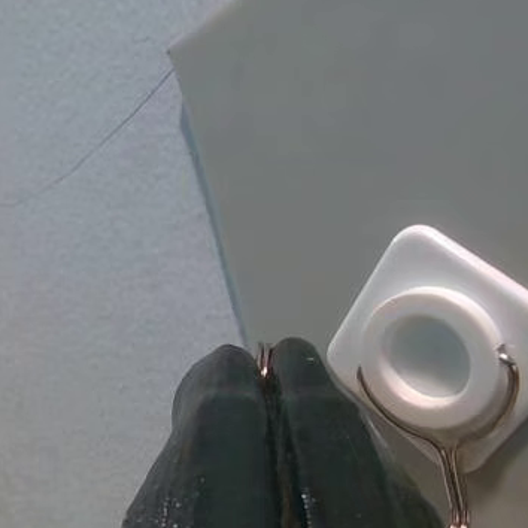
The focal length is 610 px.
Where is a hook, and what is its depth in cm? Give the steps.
Pixel: (442, 416)
Edges: (344, 319), (513, 431)
Span in the image = √((513 − 344)² + (431 − 319)²) = 203 px
True span ≈ 3.9 cm
Distance = focal length × true span / span in the image = 610 × 3.9 / 203 = 11.7 cm
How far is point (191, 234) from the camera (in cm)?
16.5
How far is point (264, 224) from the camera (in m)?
0.147
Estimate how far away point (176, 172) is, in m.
0.163
